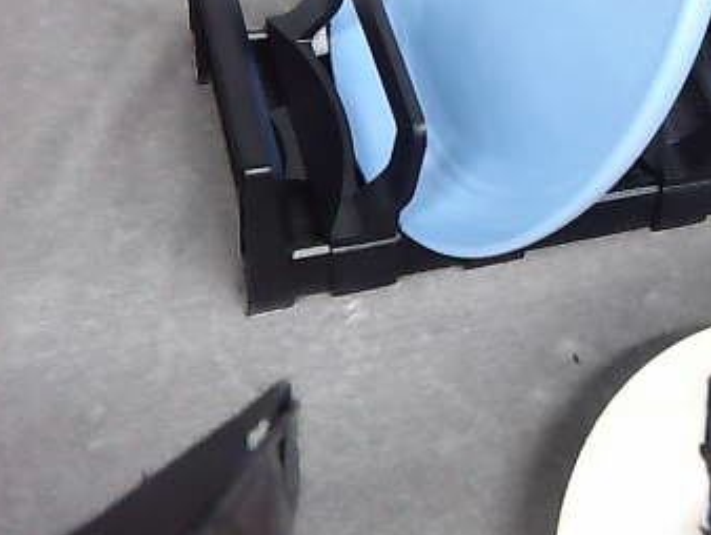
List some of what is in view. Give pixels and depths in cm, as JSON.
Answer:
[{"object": "plate", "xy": [688, 498], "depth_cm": 31.3}]

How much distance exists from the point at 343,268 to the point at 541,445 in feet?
0.30

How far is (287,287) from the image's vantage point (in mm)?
336

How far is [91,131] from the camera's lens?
1.252 ft

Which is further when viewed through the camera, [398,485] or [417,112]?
[398,485]

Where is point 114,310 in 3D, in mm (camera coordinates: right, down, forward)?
(-80, 14, 342)

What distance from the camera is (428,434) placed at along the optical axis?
32.4cm

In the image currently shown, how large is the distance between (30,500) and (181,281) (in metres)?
0.08

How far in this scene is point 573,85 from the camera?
29.3cm

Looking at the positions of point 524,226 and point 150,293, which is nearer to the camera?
point 524,226

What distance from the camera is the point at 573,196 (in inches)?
10.17

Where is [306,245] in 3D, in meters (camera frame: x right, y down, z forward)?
(-0.017, -0.008, 0.334)

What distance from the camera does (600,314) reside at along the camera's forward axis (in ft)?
1.16

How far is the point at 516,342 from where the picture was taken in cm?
34.4

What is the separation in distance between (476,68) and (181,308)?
0.13 meters

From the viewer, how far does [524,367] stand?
0.34 m

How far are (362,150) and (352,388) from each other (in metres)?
0.09
